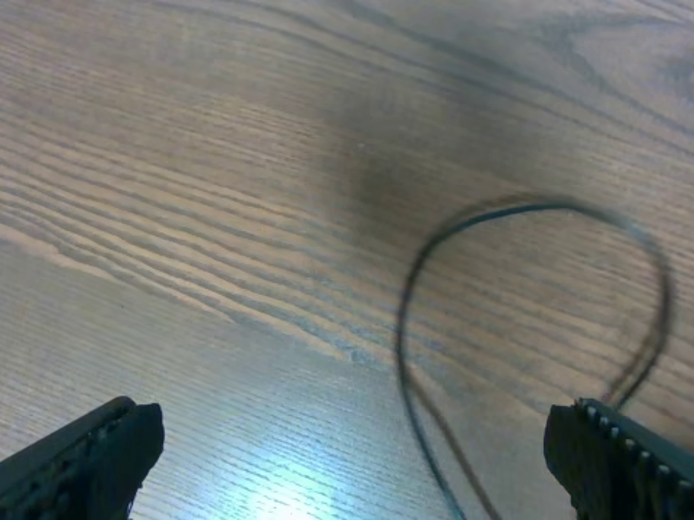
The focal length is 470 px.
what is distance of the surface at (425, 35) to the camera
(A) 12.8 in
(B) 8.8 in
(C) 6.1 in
A
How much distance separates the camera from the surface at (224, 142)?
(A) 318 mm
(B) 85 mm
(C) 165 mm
A
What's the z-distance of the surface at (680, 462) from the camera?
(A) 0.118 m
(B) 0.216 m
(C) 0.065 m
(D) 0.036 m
C
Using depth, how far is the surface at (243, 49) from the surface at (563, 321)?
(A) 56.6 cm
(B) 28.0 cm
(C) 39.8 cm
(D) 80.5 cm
B
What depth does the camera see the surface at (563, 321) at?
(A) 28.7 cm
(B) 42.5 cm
A
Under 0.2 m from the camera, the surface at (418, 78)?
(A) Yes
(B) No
B
